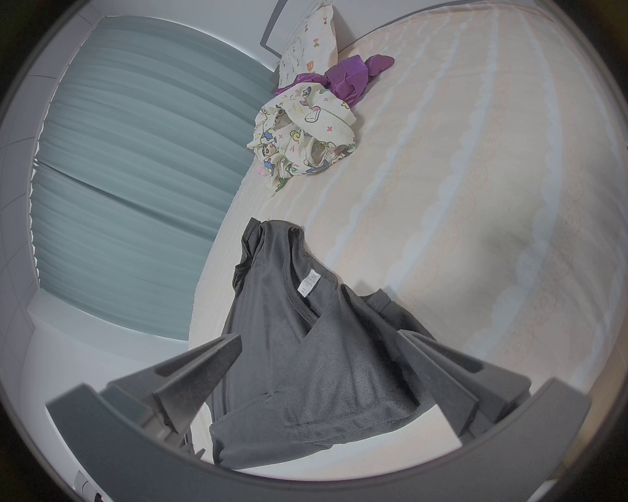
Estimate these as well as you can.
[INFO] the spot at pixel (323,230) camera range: 215 mm
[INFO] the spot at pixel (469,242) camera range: 89 mm
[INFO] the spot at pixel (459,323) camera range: 79 mm
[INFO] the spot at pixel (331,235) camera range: 200 mm
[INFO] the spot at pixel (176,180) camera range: 1132 mm
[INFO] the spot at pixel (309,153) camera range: 250 mm
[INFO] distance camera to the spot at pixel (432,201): 118 mm
